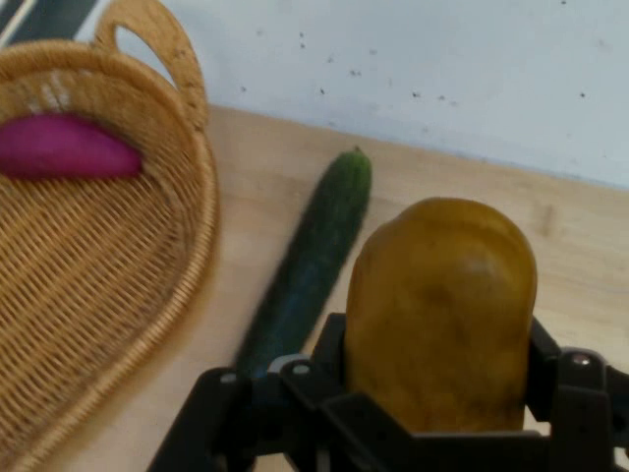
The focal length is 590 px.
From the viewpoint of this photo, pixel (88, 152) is 0.42 m away.
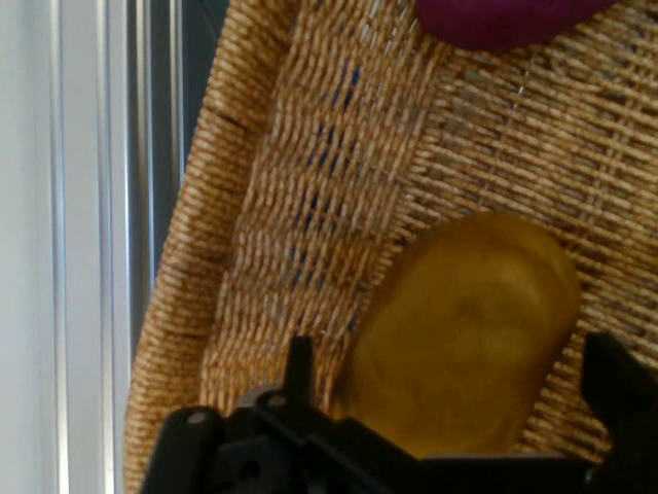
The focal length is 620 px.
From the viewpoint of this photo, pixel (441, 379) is 0.17 m away.
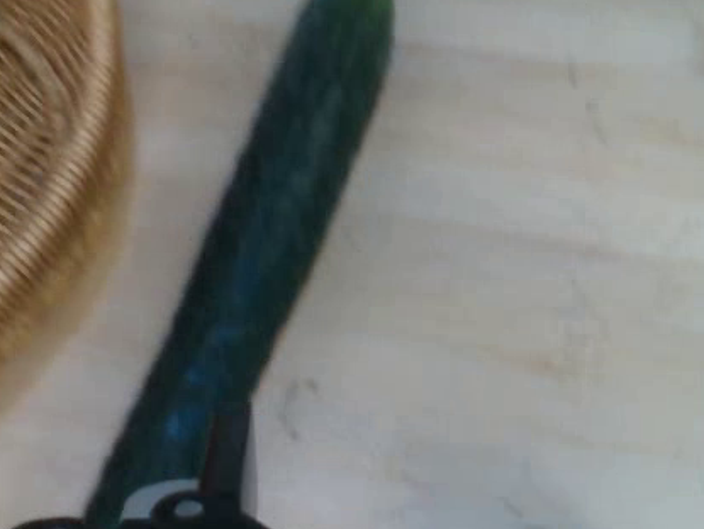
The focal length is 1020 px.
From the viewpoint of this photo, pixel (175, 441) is 0.32 m away.
